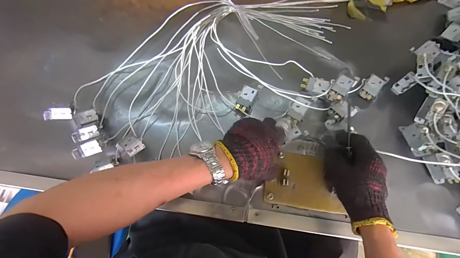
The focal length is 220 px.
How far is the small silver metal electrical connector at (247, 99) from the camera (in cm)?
46.4
